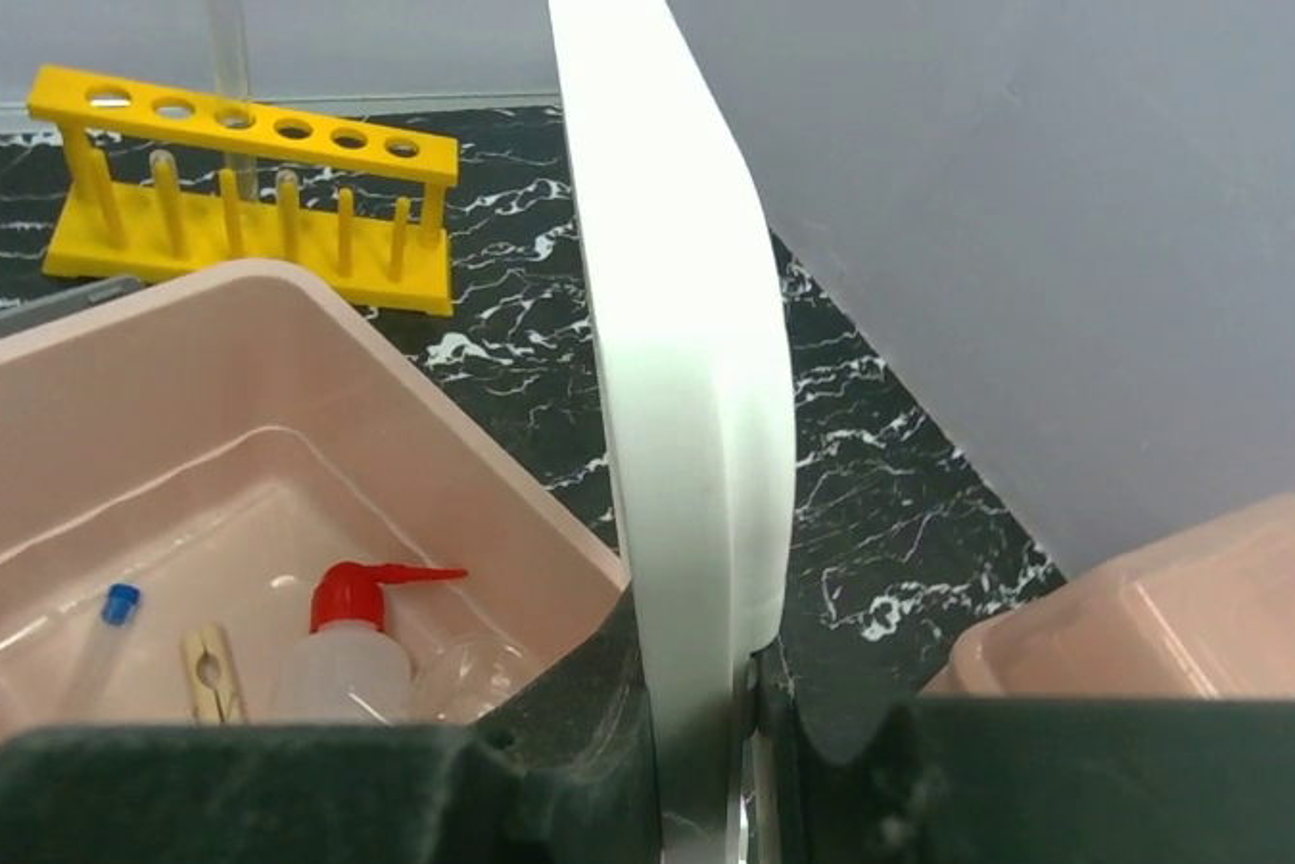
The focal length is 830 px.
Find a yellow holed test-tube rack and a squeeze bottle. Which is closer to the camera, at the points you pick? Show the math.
Yellow holed test-tube rack: pixel (150, 231), depth ~ 52.4 cm
Squeeze bottle: pixel (348, 671), depth ~ 37.3 cm
Comparison: 37.3 < 52.4
Closer: squeeze bottle
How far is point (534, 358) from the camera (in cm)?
59.4
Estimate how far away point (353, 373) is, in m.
0.384
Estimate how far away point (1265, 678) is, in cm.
35.5
